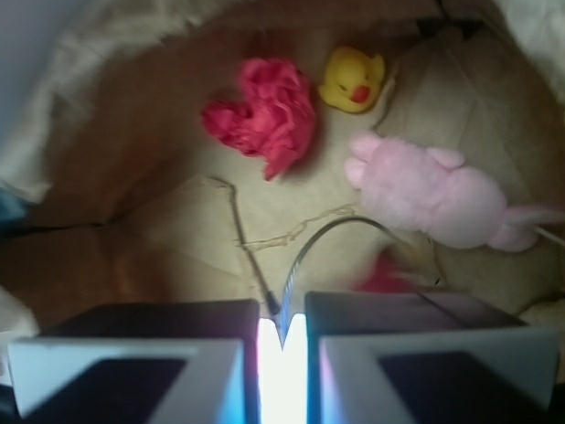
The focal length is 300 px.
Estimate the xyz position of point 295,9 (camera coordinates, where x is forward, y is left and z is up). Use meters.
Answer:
(0.117, -0.005, 0.081)

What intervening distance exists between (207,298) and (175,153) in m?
0.099

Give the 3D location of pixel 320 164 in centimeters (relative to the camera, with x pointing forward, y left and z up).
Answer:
(17.9, -2.2, 2.8)

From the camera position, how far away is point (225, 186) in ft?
0.629

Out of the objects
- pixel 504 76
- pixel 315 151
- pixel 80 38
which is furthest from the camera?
pixel 315 151

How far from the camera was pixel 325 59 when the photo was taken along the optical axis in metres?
0.161

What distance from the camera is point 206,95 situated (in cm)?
17.0

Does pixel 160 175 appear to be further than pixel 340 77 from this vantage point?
Yes

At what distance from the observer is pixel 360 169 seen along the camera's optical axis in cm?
15.9

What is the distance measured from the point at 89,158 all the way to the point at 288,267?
127 mm

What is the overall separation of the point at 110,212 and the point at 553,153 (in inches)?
10.01

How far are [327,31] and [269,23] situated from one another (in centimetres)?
4.2

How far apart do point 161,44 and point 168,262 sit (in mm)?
138

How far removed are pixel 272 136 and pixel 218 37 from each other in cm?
5.5

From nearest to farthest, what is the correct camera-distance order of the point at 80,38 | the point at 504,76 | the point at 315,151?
1. the point at 80,38
2. the point at 504,76
3. the point at 315,151

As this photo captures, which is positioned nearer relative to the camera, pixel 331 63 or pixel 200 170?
pixel 331 63

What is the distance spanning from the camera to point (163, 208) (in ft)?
0.668

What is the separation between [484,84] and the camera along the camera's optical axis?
14.4cm

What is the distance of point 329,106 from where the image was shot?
0.174m

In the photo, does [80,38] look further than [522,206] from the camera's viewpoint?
No

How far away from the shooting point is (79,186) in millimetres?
158

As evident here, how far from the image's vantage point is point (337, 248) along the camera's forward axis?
0.178 m

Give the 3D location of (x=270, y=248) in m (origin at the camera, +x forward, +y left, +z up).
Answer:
(0.188, 0.008, -0.022)
